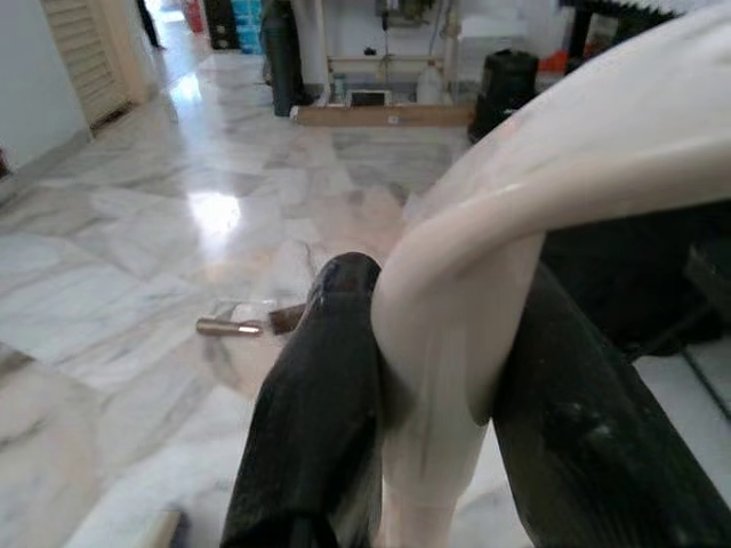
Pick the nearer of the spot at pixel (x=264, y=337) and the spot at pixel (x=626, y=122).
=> spot at pixel (x=626, y=122)
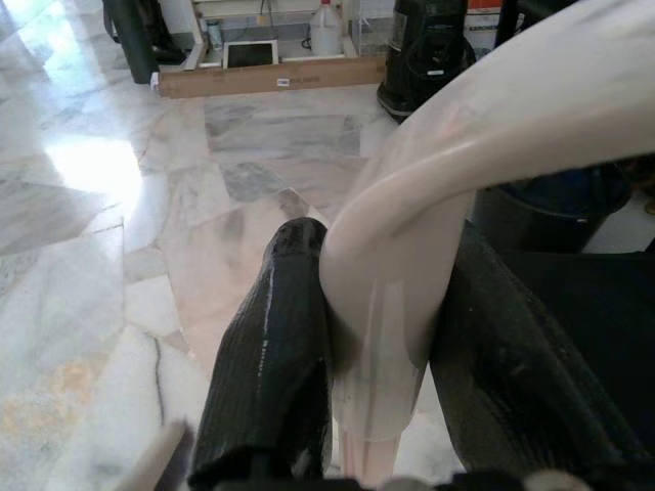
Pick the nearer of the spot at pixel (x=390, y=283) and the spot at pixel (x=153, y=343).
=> spot at pixel (x=390, y=283)
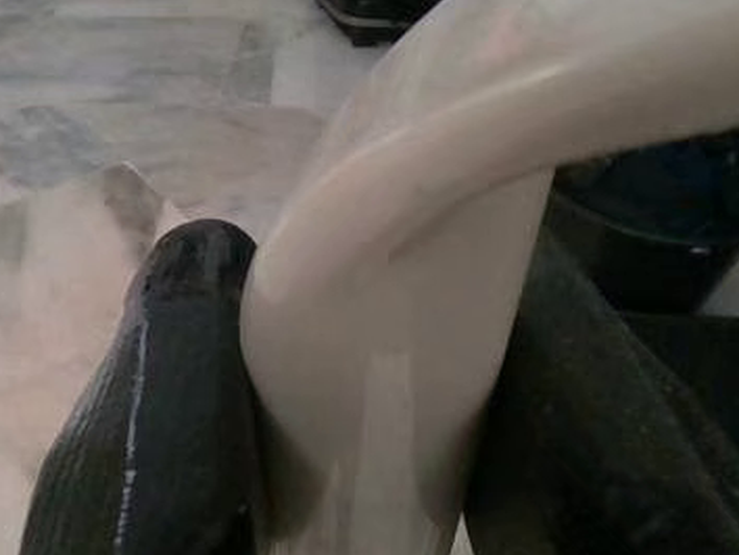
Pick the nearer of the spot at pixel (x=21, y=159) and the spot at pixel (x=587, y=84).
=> spot at pixel (x=587, y=84)
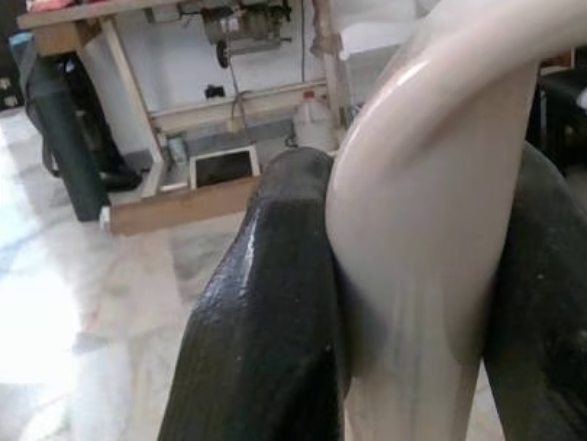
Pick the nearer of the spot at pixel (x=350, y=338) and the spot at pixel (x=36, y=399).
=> spot at pixel (x=350, y=338)
